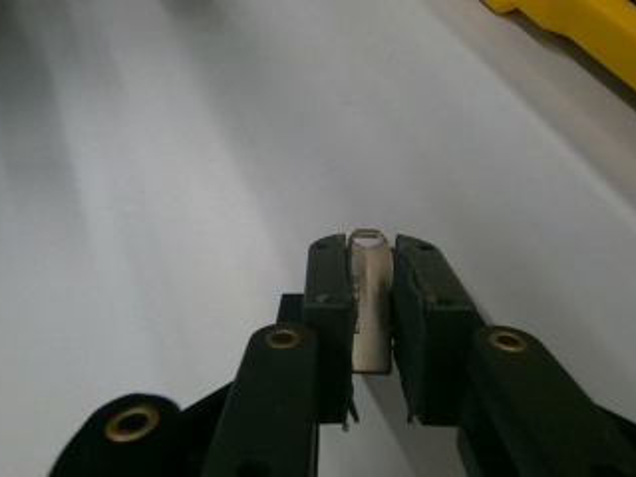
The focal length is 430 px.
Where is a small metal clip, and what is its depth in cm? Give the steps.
Location: (368, 303)
Edge pixels: (370, 229), (374, 372)
Apparent size = √((374 - 370)² + (372 - 229)²) = 143 px
Real size ≈ 3.3 cm
Distance = focal length · real size / apparent size = 430 · 3.3 / 143 = 9.9 cm
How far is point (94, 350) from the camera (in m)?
0.128
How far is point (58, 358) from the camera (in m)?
0.127
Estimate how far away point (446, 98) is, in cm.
16.3
